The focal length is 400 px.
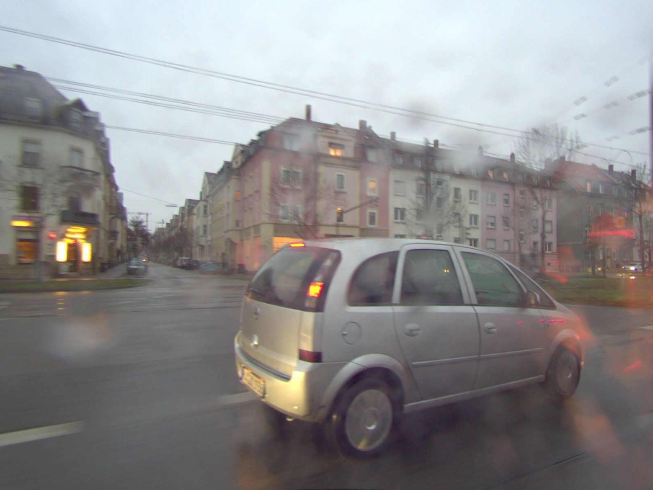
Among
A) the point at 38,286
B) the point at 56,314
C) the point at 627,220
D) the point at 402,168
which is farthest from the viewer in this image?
the point at 402,168

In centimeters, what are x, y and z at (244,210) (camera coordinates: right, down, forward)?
(-965, -389, 4806)

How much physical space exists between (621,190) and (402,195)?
1259 inches

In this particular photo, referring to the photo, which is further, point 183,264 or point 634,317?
point 183,264

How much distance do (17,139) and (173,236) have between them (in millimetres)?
45805

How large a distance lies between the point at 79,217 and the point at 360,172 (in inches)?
1084

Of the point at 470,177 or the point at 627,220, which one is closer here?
the point at 627,220

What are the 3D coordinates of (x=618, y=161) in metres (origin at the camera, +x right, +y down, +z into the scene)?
(12.11, -3.33, 16.22)

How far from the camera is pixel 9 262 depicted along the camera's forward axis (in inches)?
1261

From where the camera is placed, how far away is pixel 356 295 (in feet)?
9.90

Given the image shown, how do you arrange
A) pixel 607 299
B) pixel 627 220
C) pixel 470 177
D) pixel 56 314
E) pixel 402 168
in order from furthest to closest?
pixel 470 177 → pixel 402 168 → pixel 627 220 → pixel 607 299 → pixel 56 314

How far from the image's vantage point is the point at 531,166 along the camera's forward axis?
2842 centimetres

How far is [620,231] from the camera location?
16425mm

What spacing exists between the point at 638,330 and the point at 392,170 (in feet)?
134

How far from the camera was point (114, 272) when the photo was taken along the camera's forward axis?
101 ft

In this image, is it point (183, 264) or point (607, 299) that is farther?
point (183, 264)

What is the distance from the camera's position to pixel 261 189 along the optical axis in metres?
40.9

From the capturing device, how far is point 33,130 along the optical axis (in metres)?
32.9

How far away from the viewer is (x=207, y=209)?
72254 millimetres

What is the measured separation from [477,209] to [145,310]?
50642 millimetres

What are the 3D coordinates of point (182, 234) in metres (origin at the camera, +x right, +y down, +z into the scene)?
(-23.19, -1.70, 65.68)

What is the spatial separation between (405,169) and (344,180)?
913cm

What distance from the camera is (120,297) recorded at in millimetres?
11814
